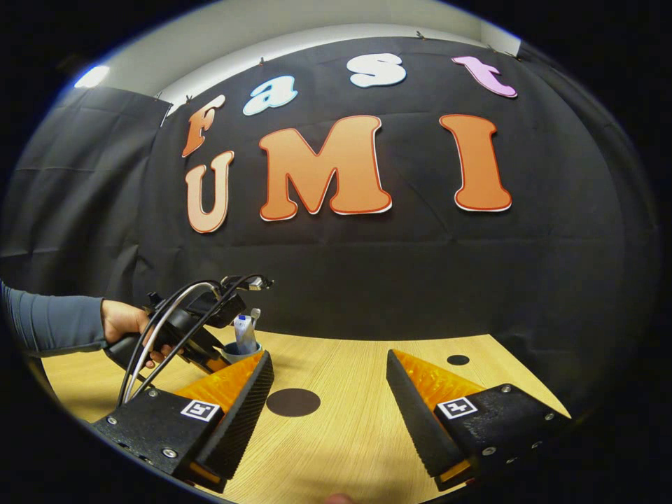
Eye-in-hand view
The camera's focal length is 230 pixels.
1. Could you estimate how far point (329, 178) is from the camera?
approximately 0.503m
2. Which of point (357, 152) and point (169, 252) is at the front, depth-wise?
point (357, 152)
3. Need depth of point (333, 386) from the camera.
approximately 0.331m
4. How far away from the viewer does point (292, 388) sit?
approximately 0.325m
